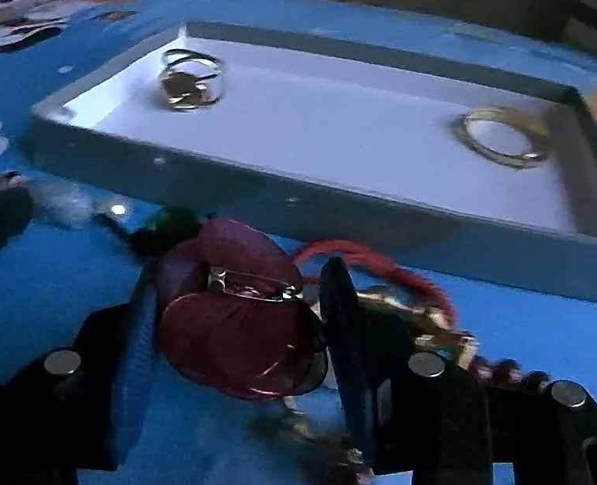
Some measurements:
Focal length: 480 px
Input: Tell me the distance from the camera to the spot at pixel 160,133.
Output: ~0.257m
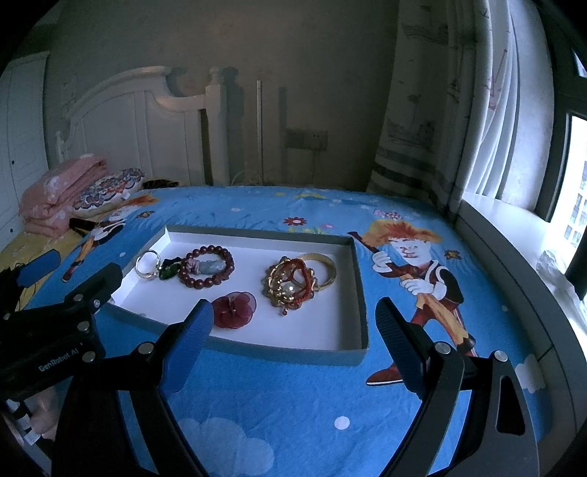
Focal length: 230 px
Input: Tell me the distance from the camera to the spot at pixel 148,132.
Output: ~0.868m
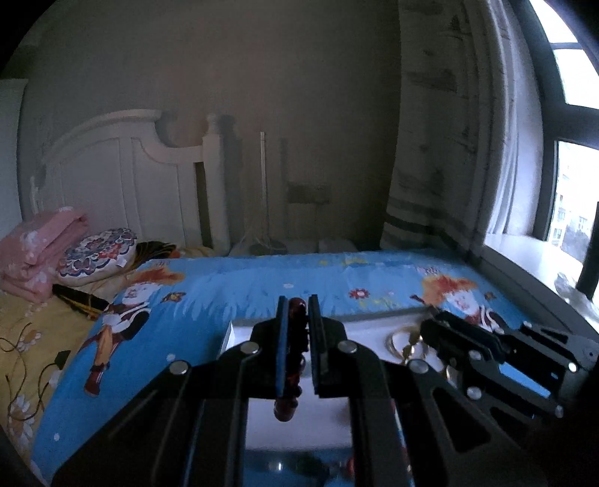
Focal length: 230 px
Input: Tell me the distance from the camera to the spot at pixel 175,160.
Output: ~0.816m
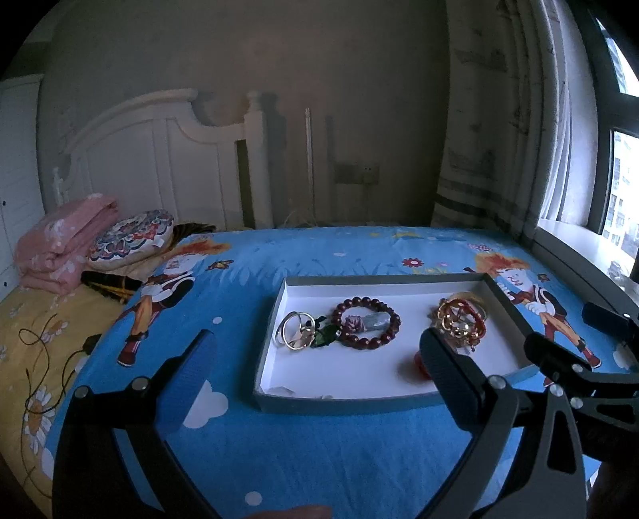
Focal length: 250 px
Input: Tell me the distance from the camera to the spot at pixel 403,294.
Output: ~0.319m
